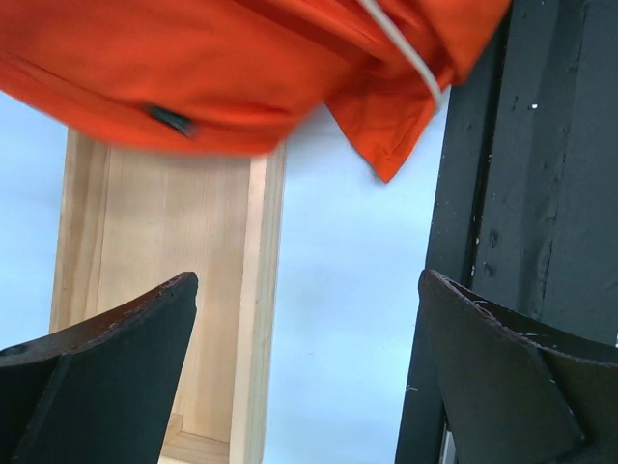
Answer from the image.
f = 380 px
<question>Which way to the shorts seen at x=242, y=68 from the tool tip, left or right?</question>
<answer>left</answer>
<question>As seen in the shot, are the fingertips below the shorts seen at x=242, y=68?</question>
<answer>yes</answer>
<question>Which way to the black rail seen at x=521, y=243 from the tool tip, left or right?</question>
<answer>right</answer>
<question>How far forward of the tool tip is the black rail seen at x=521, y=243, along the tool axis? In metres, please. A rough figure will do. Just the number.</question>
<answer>0.12</answer>
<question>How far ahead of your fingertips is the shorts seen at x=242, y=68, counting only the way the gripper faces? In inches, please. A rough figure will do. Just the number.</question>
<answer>7</answer>
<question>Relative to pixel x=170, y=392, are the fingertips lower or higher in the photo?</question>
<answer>higher</answer>
